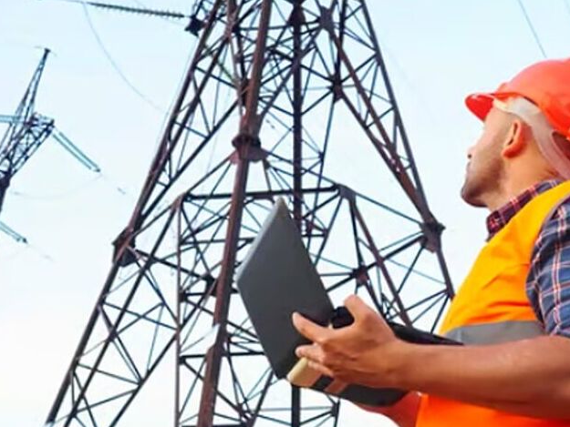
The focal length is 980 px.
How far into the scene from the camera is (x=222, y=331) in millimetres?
8440

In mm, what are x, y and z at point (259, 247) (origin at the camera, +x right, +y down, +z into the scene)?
(-40, 53, 1526)

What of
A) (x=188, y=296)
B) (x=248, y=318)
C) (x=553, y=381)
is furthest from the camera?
(x=188, y=296)

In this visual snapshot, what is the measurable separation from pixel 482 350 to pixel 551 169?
18.9 inches

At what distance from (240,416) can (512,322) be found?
7356 mm

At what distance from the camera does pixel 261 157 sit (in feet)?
31.1

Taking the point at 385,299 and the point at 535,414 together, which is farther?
the point at 385,299

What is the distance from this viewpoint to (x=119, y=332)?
33.9 ft

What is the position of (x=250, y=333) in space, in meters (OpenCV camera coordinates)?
(-0.33, 1.15, 9.36)

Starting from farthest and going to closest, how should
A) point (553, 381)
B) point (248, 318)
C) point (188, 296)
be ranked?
point (188, 296)
point (248, 318)
point (553, 381)

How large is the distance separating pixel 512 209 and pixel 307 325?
17.0 inches

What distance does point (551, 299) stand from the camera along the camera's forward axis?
53.6 inches

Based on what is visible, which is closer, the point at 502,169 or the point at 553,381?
the point at 553,381

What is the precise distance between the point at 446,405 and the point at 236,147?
8048mm

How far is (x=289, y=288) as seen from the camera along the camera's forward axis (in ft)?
4.98

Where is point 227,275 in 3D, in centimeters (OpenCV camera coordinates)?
(-51, 55, 864)

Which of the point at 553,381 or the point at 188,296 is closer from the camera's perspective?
the point at 553,381

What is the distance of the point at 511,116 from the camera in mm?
1793

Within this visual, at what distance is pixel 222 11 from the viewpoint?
11905 mm

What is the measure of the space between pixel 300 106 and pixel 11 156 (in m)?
14.9

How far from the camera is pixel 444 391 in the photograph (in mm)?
1361

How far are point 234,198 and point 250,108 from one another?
1.02 metres

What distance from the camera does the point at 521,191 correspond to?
67.3 inches
